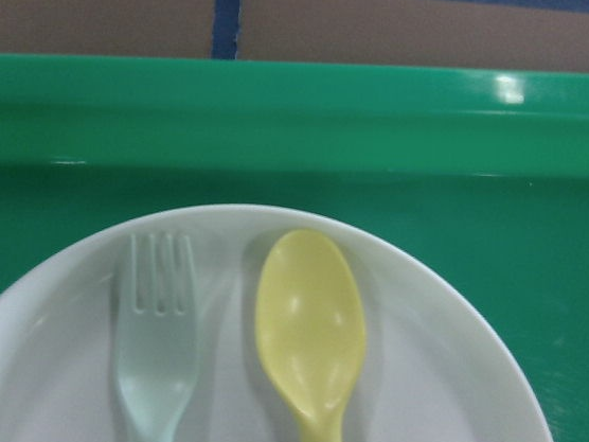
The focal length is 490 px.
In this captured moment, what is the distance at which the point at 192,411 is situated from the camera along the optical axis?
0.481ft

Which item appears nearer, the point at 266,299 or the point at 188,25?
the point at 266,299

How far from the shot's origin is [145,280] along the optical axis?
0.479 ft

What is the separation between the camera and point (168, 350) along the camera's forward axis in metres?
0.15

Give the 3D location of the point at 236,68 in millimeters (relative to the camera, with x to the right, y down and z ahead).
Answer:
(-16, -41, 134)

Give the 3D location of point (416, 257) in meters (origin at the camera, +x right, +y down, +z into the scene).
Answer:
(0.040, 0.012, 0.162)

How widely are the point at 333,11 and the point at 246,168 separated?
0.07 meters

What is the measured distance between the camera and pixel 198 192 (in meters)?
0.16

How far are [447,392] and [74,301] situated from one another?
117 mm

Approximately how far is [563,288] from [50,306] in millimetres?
162

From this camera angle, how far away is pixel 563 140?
15.1 cm

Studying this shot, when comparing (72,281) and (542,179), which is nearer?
(72,281)

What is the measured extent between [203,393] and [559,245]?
0.12 meters

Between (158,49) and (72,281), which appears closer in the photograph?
(72,281)

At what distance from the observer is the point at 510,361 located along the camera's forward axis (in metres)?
0.15

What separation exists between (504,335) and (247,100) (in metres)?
0.11

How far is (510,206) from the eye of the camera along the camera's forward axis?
16.6cm

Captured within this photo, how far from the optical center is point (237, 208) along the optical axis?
0.472 ft

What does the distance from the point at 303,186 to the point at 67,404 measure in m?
0.10

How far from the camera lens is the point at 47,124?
0.14m

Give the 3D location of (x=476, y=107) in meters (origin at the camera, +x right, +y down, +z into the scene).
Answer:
(0.051, -0.032, 0.139)
